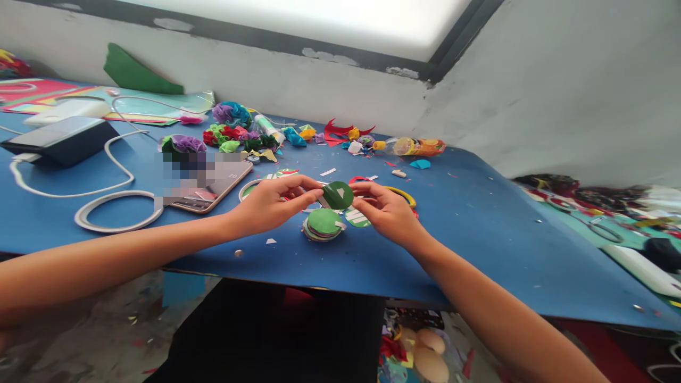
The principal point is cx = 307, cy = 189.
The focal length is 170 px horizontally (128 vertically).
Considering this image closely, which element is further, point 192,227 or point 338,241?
point 338,241

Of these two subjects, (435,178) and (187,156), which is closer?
(187,156)

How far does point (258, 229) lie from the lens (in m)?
0.176

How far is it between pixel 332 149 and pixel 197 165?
0.333 metres

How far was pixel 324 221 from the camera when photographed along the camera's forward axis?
9.45 inches

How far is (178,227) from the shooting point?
164 millimetres

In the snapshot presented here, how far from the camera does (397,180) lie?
392mm

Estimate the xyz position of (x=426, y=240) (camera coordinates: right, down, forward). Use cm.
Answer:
(13.5, 7.7, 19.1)

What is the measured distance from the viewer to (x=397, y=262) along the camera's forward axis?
23.6 cm

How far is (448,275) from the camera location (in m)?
0.186

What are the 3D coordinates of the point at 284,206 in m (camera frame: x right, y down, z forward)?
(-0.024, 0.023, 0.174)

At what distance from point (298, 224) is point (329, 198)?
95mm

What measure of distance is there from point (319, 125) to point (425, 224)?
478 millimetres

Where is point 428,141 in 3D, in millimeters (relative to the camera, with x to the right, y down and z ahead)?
(327, -172, 455)

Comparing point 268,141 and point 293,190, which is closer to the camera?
point 293,190

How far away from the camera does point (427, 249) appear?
18.9 centimetres

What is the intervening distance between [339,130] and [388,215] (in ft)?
1.452

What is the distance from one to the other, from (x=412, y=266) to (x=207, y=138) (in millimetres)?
491

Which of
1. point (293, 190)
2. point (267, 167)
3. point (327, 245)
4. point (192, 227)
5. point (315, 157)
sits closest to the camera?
point (192, 227)

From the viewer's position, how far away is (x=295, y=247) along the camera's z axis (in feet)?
0.783

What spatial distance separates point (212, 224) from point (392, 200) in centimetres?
20.2

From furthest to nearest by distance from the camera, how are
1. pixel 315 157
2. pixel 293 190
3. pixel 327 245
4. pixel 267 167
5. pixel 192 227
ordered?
pixel 315 157 → pixel 267 167 → pixel 327 245 → pixel 293 190 → pixel 192 227

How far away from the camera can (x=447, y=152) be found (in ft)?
1.852
